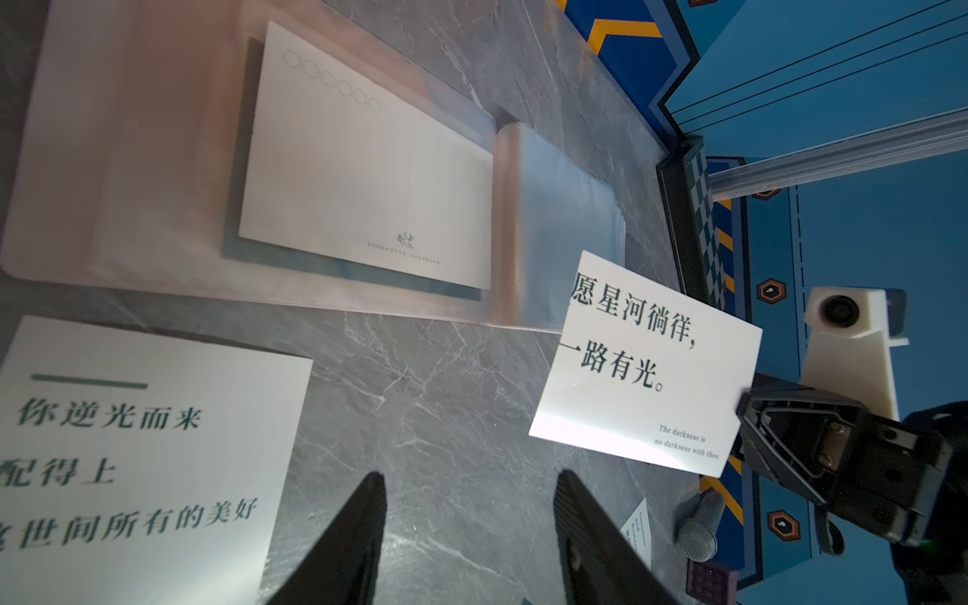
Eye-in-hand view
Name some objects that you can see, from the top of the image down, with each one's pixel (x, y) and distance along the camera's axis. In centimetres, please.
dark checkered box: [694, 162]; 55.9 cm
gray microphone: [696, 537]; 49.3 cm

